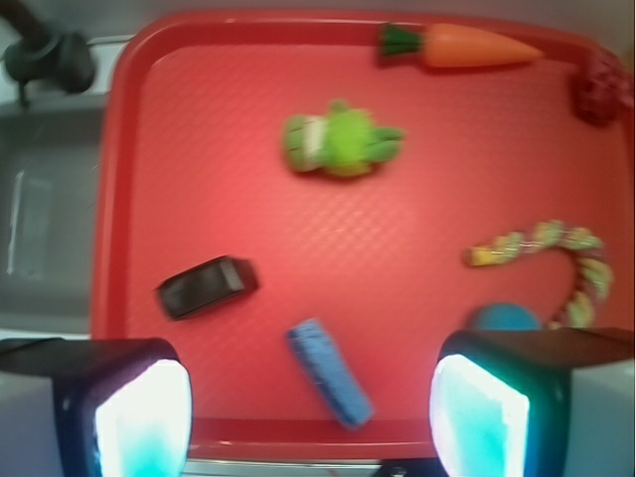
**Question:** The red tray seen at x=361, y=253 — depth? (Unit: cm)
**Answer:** 22.8 centimeters

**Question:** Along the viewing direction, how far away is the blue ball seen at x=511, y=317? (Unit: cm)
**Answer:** 19.4 centimeters

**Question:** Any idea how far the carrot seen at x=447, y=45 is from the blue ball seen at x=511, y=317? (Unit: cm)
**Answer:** 19.2 centimeters

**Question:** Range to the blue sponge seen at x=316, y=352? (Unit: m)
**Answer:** 0.194 meters

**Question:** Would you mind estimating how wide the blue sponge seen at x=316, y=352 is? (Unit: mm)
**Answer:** 22 millimeters

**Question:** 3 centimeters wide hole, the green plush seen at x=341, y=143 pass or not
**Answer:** nope

